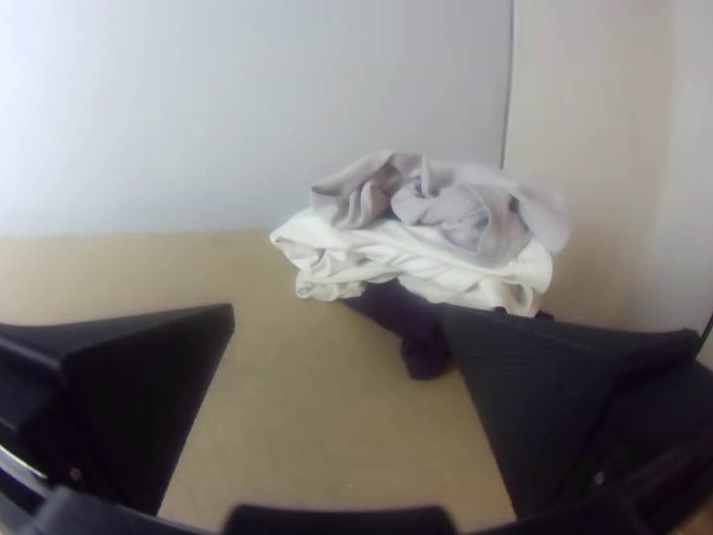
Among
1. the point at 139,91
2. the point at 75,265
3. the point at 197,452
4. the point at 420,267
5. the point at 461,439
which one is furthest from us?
the point at 139,91

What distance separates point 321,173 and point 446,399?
1.629 ft

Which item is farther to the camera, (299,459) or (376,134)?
(376,134)

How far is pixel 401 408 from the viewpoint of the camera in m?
0.247

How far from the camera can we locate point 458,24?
563 mm

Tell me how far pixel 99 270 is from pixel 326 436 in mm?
374

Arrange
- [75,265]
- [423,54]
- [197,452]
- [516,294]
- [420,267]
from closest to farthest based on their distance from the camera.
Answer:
[197,452] < [516,294] < [420,267] < [75,265] < [423,54]

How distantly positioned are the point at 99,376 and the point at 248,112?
603 mm

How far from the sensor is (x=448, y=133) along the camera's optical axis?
0.669m

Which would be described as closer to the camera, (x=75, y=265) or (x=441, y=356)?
(x=441, y=356)

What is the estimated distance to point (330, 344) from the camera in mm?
309

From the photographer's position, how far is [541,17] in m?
0.579

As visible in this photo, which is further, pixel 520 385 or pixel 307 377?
pixel 307 377

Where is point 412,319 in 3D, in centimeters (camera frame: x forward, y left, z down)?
(30.1, -5.0, 4.7)

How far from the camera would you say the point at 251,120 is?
556mm

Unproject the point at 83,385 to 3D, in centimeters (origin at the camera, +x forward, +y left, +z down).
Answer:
(4.2, 4.6, 2.2)

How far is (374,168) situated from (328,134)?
0.373m

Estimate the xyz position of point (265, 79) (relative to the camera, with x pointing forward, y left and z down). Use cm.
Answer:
(52.9, 16.3, -33.5)

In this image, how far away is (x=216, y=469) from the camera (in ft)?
0.590

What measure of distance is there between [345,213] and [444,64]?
51.1 cm

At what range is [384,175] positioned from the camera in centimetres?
28.6

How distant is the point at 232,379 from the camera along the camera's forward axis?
0.256m

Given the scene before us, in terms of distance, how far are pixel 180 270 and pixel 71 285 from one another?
0.159 metres
